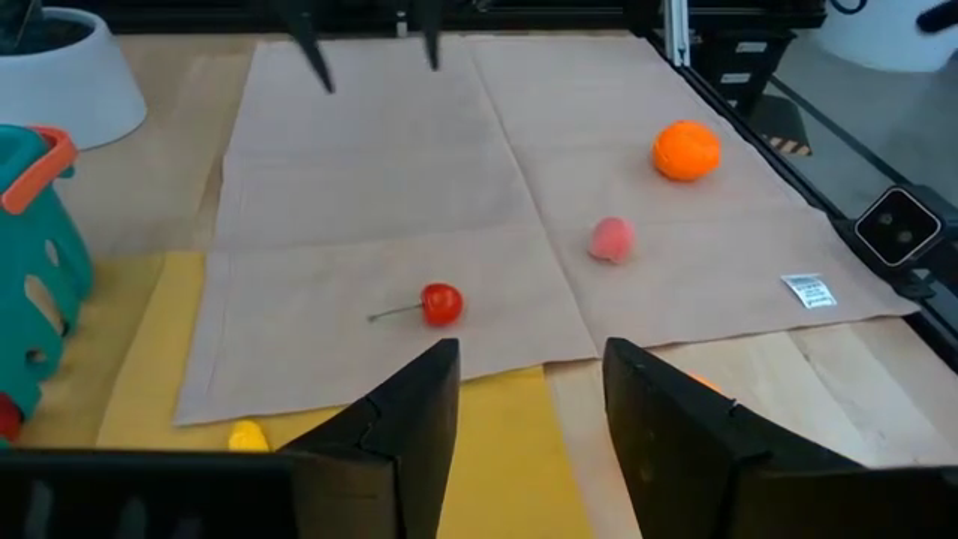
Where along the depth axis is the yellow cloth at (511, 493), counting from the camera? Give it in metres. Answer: Roughly 0.228 m.
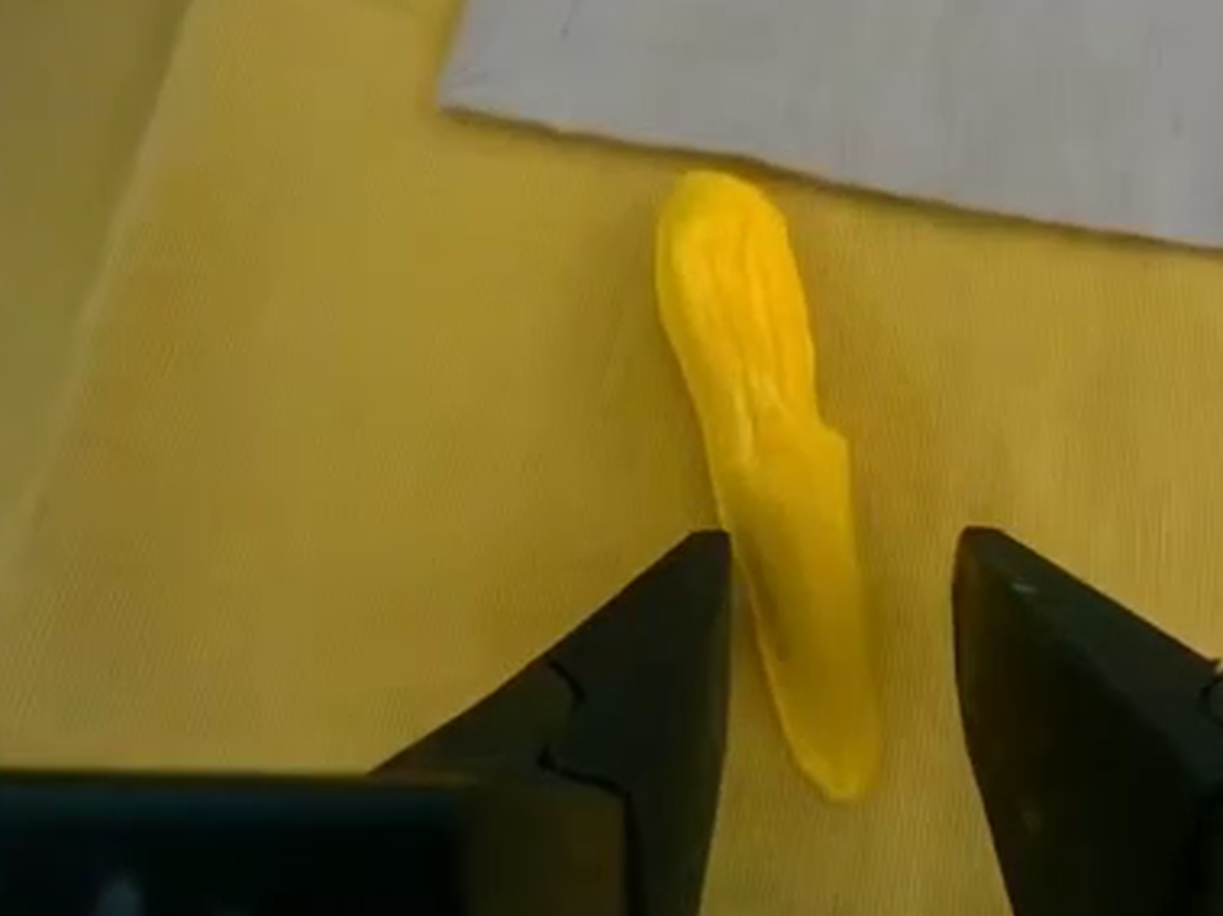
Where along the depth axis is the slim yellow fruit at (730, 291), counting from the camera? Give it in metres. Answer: Roughly 0.111 m.
